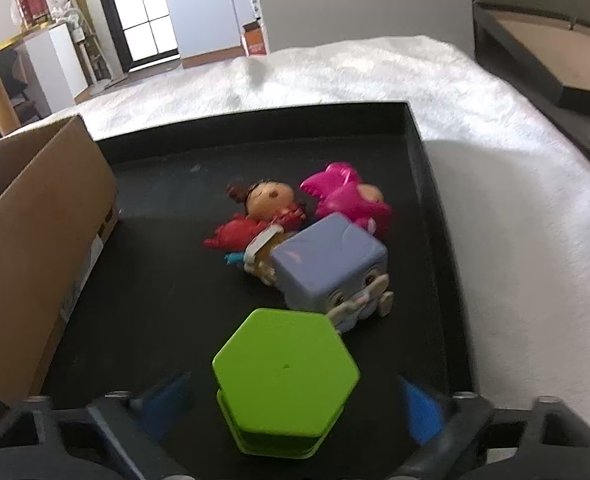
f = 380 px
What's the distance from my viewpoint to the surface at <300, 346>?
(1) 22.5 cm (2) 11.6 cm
2
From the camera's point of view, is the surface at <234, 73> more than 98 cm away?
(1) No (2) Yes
1
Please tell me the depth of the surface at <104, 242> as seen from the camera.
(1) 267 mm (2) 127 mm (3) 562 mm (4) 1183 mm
1
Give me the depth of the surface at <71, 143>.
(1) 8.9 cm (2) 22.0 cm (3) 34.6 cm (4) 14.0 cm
2
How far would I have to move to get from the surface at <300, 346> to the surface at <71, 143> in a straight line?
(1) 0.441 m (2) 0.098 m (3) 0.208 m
3
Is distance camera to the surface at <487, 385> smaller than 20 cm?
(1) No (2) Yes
2
